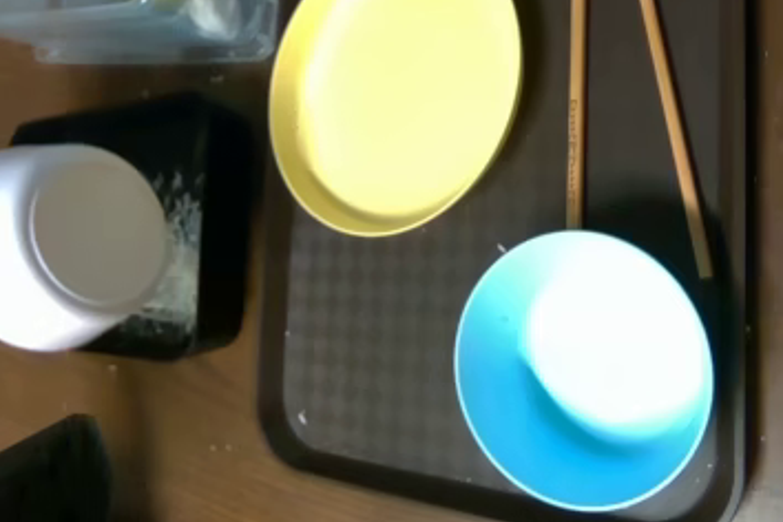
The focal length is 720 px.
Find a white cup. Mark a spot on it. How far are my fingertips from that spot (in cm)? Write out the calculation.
Where the fingertips would meet: at (447, 474), depth ≈ 9.5 cm
White cup: at (60, 268), depth ≈ 36.0 cm
Ahead = object depth - fingertip depth = 36.0 - 9.5 = 26.5 cm
Right of the fingertips ≈ -19.5 cm
Down from the fingertips ≈ -0.6 cm
Distance = √(ahead² + right² + down²) = √(26.5² + (-19.5)² + (-0.6)²) = 32.9 cm
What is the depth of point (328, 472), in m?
0.437
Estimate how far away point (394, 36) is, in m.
0.444
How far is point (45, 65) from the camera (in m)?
0.675
